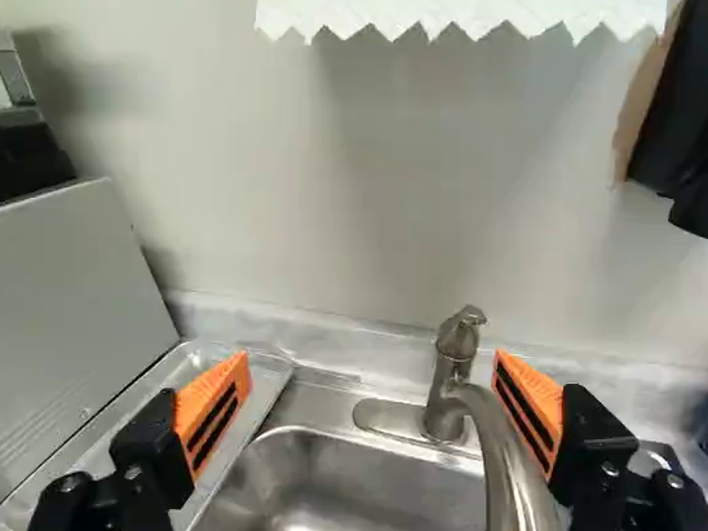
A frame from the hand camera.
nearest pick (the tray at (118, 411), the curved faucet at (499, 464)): curved faucet
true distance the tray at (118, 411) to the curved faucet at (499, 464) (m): 0.532
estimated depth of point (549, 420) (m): 0.114
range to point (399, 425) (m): 0.425
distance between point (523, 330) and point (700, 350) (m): 0.219
